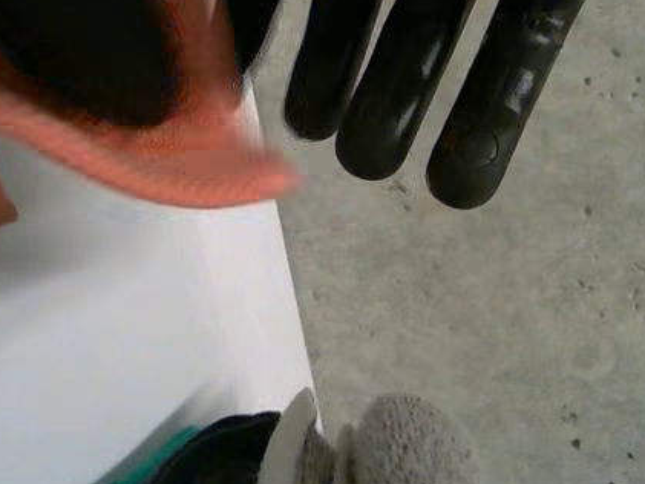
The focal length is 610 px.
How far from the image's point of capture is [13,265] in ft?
0.67

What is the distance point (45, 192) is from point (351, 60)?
0.483 feet

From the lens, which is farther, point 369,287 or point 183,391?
point 369,287

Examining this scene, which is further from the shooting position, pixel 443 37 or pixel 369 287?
pixel 369 287

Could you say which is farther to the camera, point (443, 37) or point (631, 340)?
point (631, 340)

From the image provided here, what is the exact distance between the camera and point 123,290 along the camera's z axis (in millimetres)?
269

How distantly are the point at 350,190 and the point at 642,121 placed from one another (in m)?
0.23

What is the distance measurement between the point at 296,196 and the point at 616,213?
0.834 ft

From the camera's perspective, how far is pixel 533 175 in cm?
48.6

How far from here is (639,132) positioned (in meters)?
0.47

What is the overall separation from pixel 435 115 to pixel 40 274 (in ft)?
1.17

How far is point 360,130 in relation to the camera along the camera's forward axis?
0.406 feet

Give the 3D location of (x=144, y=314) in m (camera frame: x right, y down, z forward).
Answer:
(-0.084, 0.034, 0.284)

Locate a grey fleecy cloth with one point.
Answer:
[406,483]

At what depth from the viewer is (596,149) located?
473mm

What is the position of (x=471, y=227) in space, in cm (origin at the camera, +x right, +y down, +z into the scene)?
(12.0, -1.3, 50.4)

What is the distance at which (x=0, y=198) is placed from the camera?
200 mm

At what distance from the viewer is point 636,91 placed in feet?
1.51
